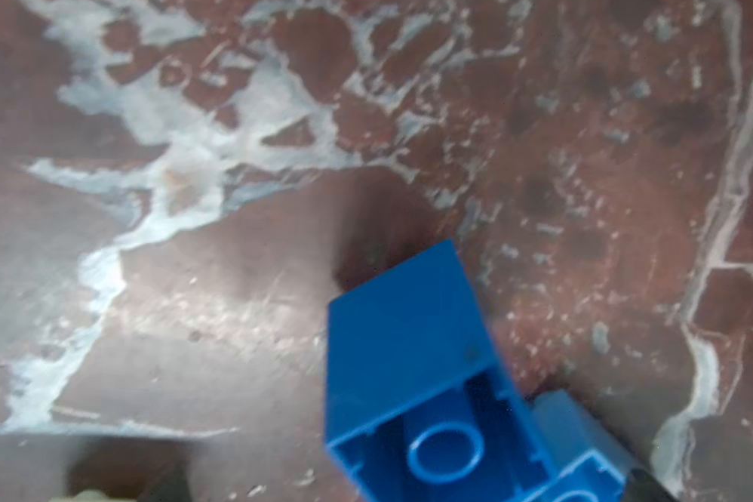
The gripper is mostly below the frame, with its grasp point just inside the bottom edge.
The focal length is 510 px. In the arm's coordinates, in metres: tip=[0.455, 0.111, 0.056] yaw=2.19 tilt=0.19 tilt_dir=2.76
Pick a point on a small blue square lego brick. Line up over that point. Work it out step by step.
Small blue square lego brick: at (432, 437)
Where the gripper would land: (406, 495)
Error right in the picture ≈ 0.005 m
Error up in the picture ≈ 0.010 m
Picture right, in the arm's axes = (cos(yaw), sin(yaw)) = (cos(2.19), sin(2.19)) = (-0.580, 0.814)
Picture up, in the arm's axes = (-sin(yaw), cos(yaw)) = (-0.814, -0.580)
Move = error right × picture right + error up × picture up = 0.005 × (-0.580, 0.814) + 0.010 × (-0.814, -0.580) = (-0.011, -0.002) m
Target = tip + move = (0.455, 0.111) + (-0.011, -0.002) = (0.444, 0.109) m
Distance to move = √((-0.011)² + (-0.002)²) = 0.011 m
Lined up already (within 0.02 m)? 0.011 < 0.02, so yes
